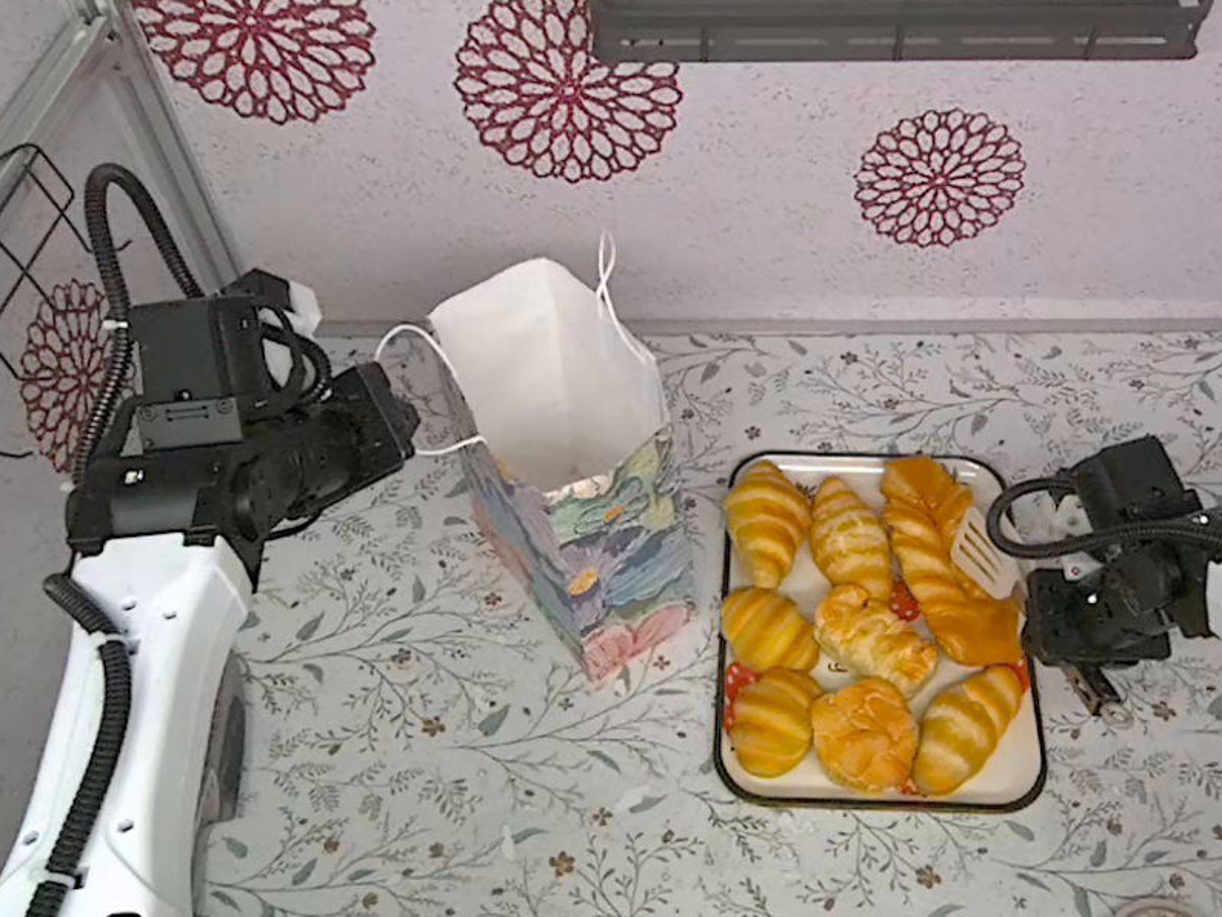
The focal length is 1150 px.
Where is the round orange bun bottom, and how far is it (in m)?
(865, 733), 0.892 m
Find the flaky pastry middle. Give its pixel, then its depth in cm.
(871, 639), 95.3 cm
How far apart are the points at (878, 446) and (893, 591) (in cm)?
18.7
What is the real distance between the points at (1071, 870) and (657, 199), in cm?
72.2
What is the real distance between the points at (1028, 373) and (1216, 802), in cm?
47.1
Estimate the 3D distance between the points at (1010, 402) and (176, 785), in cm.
88.9
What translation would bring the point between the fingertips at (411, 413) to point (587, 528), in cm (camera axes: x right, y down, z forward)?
12.0, 8.2, 1.5
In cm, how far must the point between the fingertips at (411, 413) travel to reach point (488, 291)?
14.8
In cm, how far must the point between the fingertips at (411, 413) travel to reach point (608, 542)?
17.0
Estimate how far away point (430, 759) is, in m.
0.934
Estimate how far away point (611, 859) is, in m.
0.882
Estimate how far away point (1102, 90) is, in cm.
107.3
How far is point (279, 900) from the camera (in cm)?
86.2
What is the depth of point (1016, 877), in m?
0.874
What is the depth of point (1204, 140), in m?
1.114
